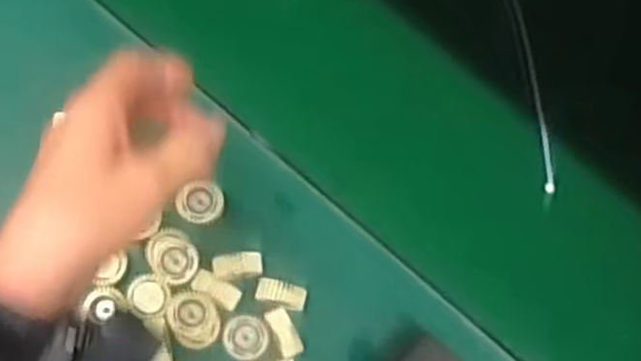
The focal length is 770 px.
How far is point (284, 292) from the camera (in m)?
0.468
